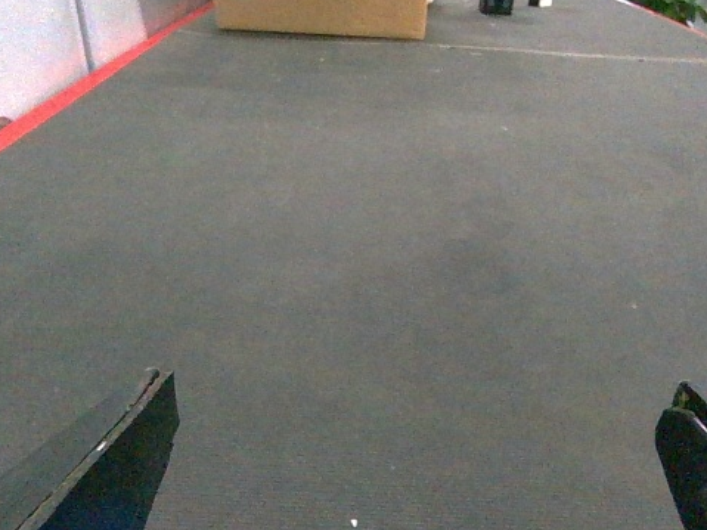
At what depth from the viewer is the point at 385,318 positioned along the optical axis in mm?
460

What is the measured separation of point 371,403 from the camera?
38.5cm

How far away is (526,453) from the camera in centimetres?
35.3

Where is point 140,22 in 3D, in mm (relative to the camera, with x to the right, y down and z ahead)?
(-453, -516, 1249)

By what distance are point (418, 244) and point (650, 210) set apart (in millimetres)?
277

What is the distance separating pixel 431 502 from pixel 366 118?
0.631 m

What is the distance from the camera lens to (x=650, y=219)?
612 mm

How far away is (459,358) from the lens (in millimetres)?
423

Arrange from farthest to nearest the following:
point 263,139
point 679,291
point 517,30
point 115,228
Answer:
point 517,30 → point 263,139 → point 115,228 → point 679,291

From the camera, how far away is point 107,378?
1.321ft

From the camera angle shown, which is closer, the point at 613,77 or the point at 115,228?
the point at 115,228

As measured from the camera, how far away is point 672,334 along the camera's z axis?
0.448 m

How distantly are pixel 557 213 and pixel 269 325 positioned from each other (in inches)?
13.41

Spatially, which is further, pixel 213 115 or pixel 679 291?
pixel 213 115

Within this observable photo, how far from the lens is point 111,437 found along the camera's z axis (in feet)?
0.271

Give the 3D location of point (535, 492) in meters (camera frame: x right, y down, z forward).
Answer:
(0.101, 0.127, 0.331)

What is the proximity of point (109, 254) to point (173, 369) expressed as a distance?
0.571 ft

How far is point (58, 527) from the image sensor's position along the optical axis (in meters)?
0.071

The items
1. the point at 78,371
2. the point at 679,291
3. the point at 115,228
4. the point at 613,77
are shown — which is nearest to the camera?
the point at 78,371

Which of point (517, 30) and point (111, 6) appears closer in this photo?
point (111, 6)

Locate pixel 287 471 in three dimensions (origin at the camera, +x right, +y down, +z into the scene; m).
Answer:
(-0.038, 0.117, 0.342)

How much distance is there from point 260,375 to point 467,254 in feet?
0.760

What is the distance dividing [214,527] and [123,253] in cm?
29.9
